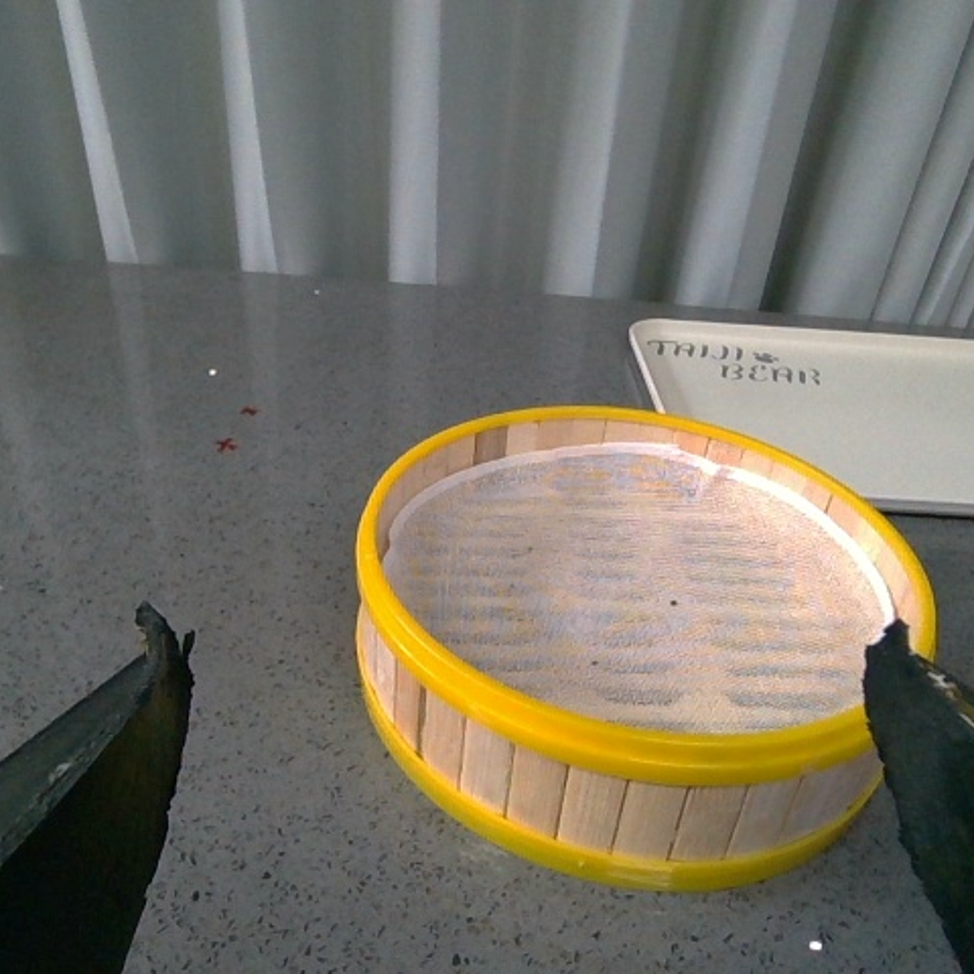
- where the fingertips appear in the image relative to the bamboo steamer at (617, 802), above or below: above
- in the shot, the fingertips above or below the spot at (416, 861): above
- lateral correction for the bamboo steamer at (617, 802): right
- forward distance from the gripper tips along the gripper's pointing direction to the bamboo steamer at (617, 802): 8.8 centimetres
